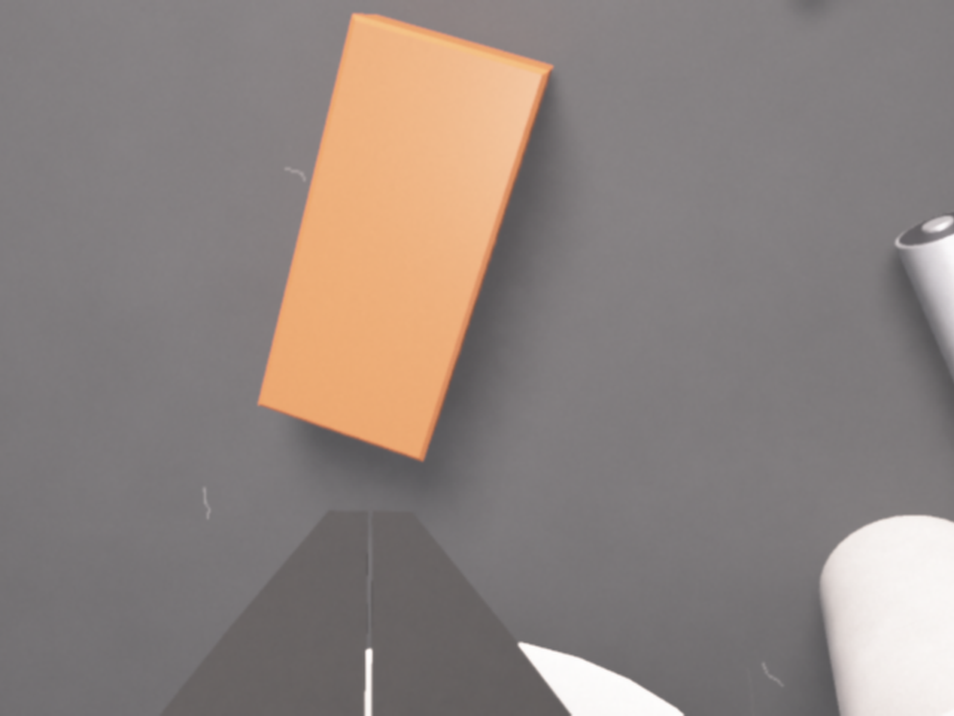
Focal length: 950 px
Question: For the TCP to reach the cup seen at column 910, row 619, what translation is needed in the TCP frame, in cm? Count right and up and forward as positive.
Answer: [13.1, -6.4, 4.8]

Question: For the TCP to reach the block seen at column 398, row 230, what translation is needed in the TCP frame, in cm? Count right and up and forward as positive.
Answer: [0.7, 1.0, 11.2]

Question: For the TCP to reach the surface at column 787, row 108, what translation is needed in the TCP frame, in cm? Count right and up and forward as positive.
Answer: [10.9, 3.9, 13.0]

